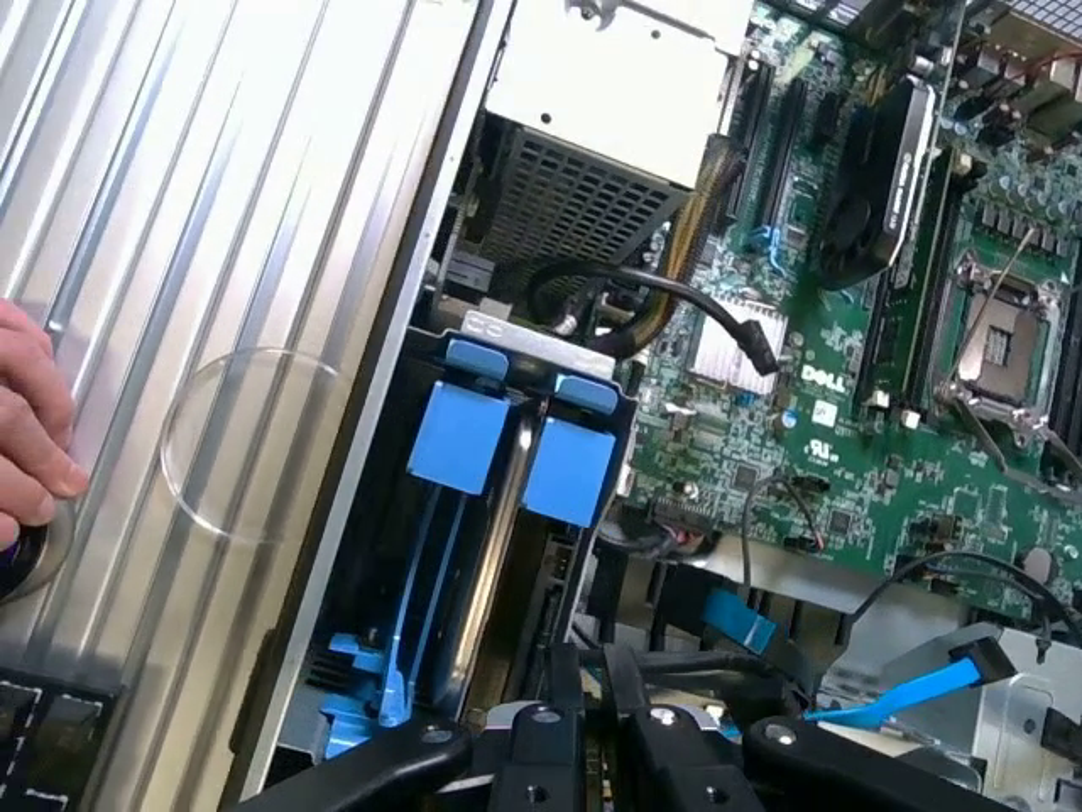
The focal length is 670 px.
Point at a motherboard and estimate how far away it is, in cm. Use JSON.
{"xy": [879, 337], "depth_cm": 35.3}
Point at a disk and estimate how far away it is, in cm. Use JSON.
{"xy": [567, 469], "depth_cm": 18.2}
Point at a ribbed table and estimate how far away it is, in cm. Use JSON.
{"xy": [203, 203], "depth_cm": 32.4}
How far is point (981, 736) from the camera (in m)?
0.263
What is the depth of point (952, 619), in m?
0.373
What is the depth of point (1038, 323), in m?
0.382
